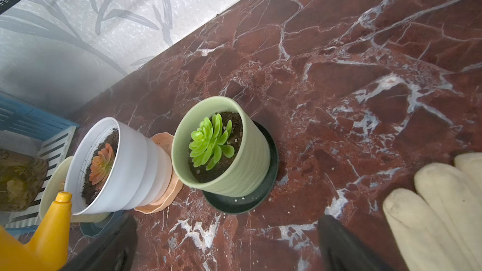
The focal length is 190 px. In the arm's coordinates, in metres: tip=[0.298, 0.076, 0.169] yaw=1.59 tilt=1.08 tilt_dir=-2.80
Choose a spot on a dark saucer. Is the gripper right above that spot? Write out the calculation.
Dark saucer: pixel (266, 195)
Spot straight below the gripper: (300, 227)
Offset right in the image: about -0.031 m
Offset up in the image: about 0.032 m
Image right, in the arm's axes = (cos(yaw), sin(yaw)) = (cos(1.59), sin(1.59)) = (-0.019, 1.000)
Image up, in the arm's axes = (-sin(yaw), cos(yaw)) = (-1.000, -0.019)
Move = offset right * image right + offset up * image up = -0.031 * (-0.019, 1.000) + 0.032 * (-1.000, -0.019) = (-0.031, -0.032) m
New position = tip + move = (0.298, 0.076) + (-0.031, -0.032) = (0.267, 0.044) m
Length of the move = sqrt((-0.031)^2 + (-0.032)^2) = 0.045 m
Lined up (within 0.02 m)? 0.045 >= 0.02, so no
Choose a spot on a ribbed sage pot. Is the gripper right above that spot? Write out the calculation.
Ribbed sage pot: pixel (249, 165)
Spot straight below the gripper: (300, 227)
Offset right in the image: about -0.029 m
Offset up in the image: about 0.053 m
Image right, in the arm's axes = (cos(yaw), sin(yaw)) = (cos(1.59), sin(1.59)) = (-0.019, 1.000)
Image up, in the arm's axes = (-sin(yaw), cos(yaw)) = (-1.000, -0.019)
Move = offset right * image right + offset up * image up = -0.029 * (-0.019, 1.000) + 0.053 * (-1.000, -0.019) = (-0.052, -0.030) m
New position = tip + move = (0.298, 0.076) + (-0.052, -0.030) = (0.246, 0.046) m
Length of the move = sqrt((-0.052)^2 + (-0.030)^2) = 0.060 m
Lined up (within 0.02 m)? 0.060 >= 0.02, so no
